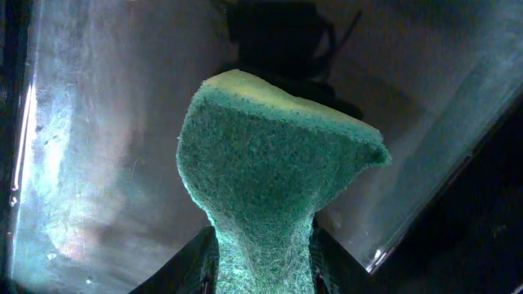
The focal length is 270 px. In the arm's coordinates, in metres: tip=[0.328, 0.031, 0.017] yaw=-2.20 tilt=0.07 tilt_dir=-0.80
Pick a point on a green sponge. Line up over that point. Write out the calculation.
Green sponge: pixel (274, 151)
Spot straight below the gripper: (260, 240)
Error right in the picture ≈ 0.004 m
Error up in the picture ≈ 0.037 m
Picture right, in the arm's axes = (cos(yaw), sin(yaw)) = (cos(-2.20), sin(-2.20)) = (-0.589, -0.808)
Picture up, in the arm's axes = (-sin(yaw), cos(yaw)) = (0.808, -0.589)
Move = error right × picture right + error up × picture up = 0.004 × (-0.589, -0.808) + 0.037 × (0.808, -0.589) = (0.028, -0.025) m
Goal = tip + move = (0.328, 0.031) + (0.028, -0.025) = (0.356, 0.006) m
Length of the move = √(0.028² + (-0.025)²) = 0.038 m
Lined up to begin with (within 0.02 m)? 0.038 ≥ 0.02, so no
